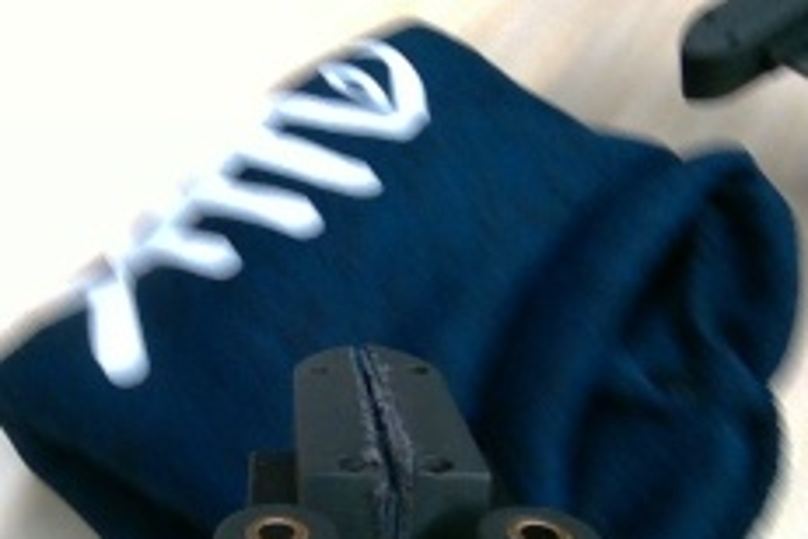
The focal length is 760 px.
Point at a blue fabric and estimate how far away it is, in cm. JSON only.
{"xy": [564, 260], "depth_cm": 20.5}
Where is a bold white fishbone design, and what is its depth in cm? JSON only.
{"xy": [372, 113], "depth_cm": 22.4}
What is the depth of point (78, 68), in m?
0.274
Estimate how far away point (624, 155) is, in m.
0.229
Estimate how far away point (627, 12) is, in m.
0.360
